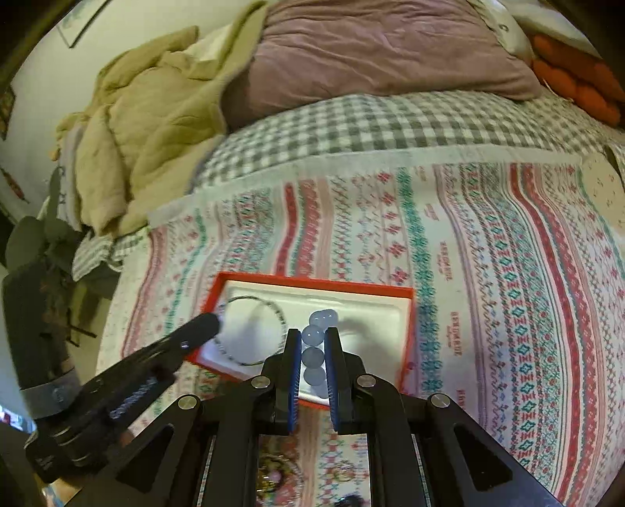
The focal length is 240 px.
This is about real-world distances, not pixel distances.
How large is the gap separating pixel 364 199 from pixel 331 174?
0.169 ft

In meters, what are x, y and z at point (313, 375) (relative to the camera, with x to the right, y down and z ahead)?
(0.000, 0.050, 0.113)

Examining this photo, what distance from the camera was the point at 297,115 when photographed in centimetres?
37.2

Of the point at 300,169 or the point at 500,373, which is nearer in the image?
the point at 500,373

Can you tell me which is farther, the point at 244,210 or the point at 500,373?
the point at 244,210

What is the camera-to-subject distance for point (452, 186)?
24.6 cm

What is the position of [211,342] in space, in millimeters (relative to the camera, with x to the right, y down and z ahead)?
(-94, 63, 203)

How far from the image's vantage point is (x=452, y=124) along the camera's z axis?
25.8cm

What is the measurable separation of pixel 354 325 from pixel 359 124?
0.951 ft

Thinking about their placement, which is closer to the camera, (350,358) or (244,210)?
(350,358)

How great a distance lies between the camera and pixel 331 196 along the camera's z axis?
289 millimetres

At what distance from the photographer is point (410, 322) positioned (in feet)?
0.510

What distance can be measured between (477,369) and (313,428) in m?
0.146

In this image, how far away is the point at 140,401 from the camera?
0.074m

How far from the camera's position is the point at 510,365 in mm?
142

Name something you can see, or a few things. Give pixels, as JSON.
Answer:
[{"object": "pale blue bead bracelet", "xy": [313, 335]}]

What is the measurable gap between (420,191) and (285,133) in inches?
9.22

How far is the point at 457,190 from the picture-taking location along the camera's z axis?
24.7cm
